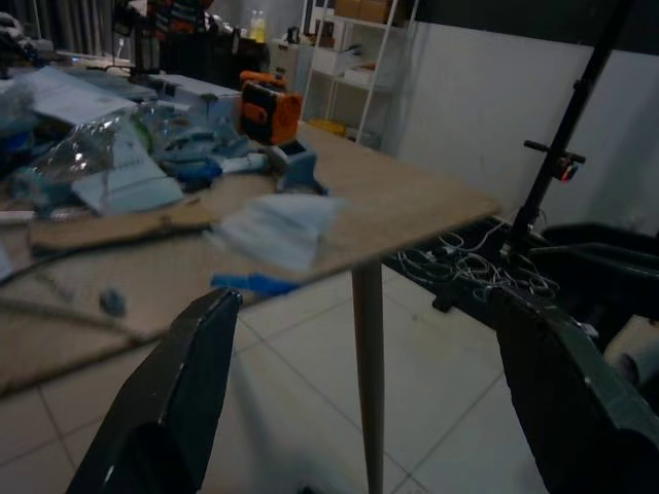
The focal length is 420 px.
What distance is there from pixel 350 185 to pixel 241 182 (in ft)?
0.470

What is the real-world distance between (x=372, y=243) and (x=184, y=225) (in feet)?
0.584

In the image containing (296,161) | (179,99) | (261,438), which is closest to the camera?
(296,161)

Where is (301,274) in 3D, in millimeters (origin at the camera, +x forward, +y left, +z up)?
(350, 26, -25)

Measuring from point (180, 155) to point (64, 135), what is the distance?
4.70 inches

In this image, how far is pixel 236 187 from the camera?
48.1 centimetres

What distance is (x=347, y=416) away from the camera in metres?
1.064

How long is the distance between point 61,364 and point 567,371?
0.824 feet

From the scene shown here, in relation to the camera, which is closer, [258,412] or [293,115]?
[293,115]

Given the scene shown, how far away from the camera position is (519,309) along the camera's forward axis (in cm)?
9.4

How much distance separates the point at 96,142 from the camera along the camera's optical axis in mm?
425

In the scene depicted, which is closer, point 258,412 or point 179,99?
point 179,99

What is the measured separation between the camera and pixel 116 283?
29.9 cm

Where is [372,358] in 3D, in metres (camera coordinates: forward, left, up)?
(0.690, -0.065, -0.189)

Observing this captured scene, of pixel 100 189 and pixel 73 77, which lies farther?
pixel 73 77

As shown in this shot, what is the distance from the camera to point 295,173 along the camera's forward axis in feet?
1.669

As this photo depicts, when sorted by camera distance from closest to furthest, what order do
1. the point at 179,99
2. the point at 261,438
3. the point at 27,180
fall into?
the point at 27,180
the point at 179,99
the point at 261,438

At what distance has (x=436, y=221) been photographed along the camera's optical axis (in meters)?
0.496

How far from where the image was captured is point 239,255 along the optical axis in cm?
35.5

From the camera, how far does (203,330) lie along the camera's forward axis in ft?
0.280

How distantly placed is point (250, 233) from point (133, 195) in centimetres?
12.1

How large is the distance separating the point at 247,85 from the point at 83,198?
1.212 feet

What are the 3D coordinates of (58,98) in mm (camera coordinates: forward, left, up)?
(475, 312, 165)
